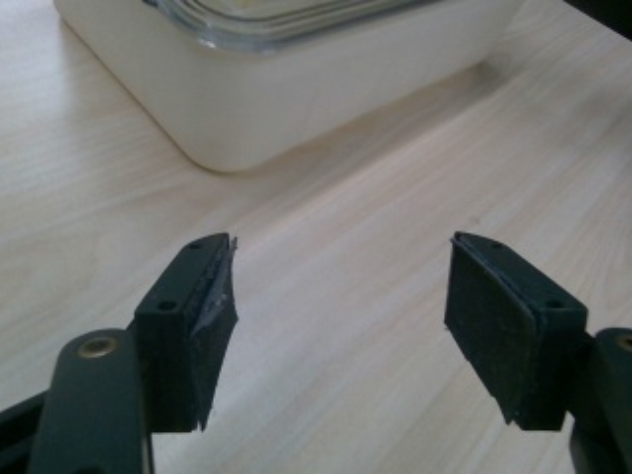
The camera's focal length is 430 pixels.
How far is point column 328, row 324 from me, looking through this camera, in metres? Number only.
0.188
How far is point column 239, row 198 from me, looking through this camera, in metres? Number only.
0.215
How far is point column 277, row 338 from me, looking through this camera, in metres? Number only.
0.179
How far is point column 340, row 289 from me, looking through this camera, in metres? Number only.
0.200
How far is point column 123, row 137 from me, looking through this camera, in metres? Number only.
0.219
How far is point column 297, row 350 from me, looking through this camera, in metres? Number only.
0.178
